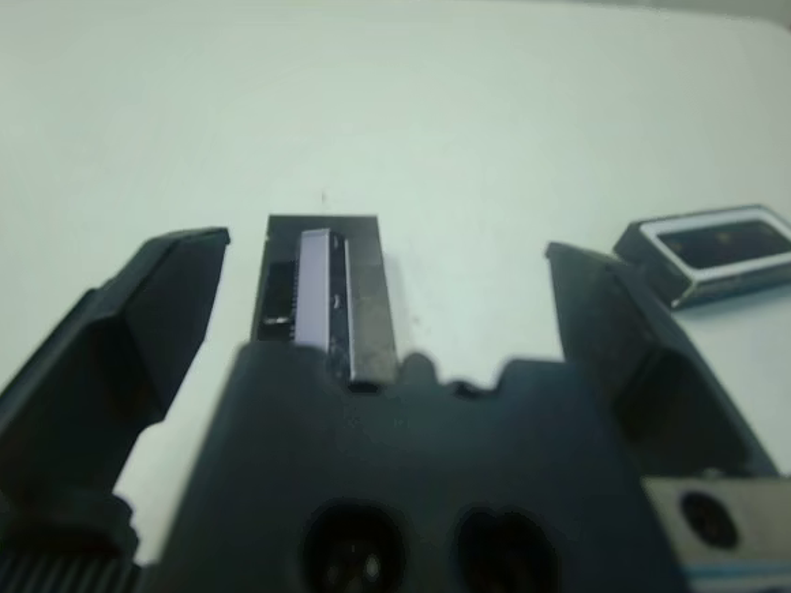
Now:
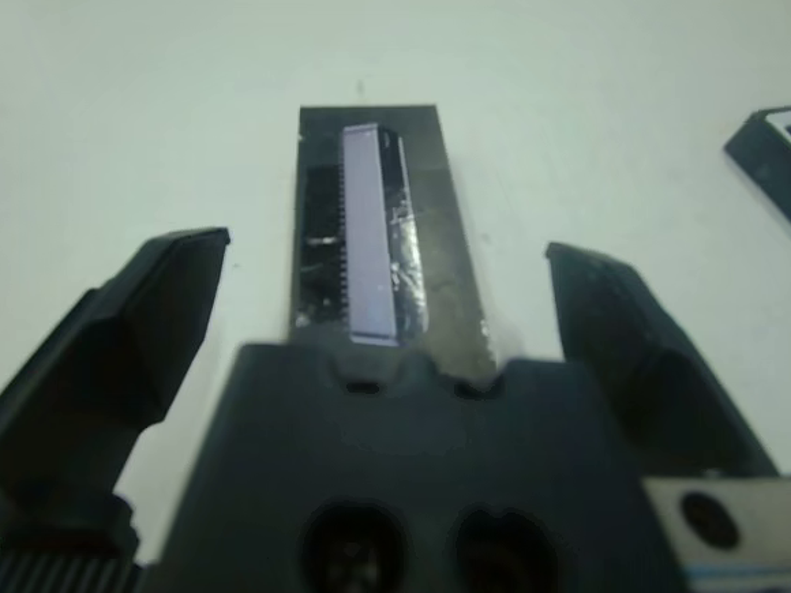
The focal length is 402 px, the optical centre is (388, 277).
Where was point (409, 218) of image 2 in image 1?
[348, 304]
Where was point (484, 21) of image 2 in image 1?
[426, 148]
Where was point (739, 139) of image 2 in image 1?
[621, 244]
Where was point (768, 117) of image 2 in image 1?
[642, 227]
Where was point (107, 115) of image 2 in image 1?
[102, 213]
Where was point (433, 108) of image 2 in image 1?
[374, 218]
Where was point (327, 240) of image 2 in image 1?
[280, 320]
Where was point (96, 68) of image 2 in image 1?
[97, 174]
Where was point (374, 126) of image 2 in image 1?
[326, 230]
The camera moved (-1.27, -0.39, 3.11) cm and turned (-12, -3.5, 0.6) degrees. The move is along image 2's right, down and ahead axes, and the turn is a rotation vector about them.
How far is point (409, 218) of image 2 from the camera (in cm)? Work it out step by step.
Match in image 1: (348, 304)
Lens distortion: small
Without the rotation = (348, 304) rotated by (12, 3.5, -0.6) degrees = (372, 220)
Parallax in x = 372 - 409 = -37 px
Pixels from centre = 372 - 388 = -16 px
Depth = (focal length * move right - pixels from centre * move ahead) / parallax = (402 * (-1.27) - (-16) * 3.11) / (-37) = (-510.54 - (-49.76)) / (-37) = -460.78 / (-37) = 12.5 cm
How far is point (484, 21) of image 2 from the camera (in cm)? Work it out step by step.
Match in image 1: (426, 148)
Lens distortion: small
Without the rotation = (426, 148) rotated by (12, 3.5, -0.6) degrees = (454, 45)
Parallax in x = 454 - 484 = -30 px
Pixels from centre = 454 - 388 = 66 px
Depth = (focal length * move right - pixels from centre * move ahead) / parallax = (402 * (-1.27) - 66 * 3.11) / (-30) = (-510.54 - 205.26) / (-30) = -715.8 / (-30) = 23.9 cm
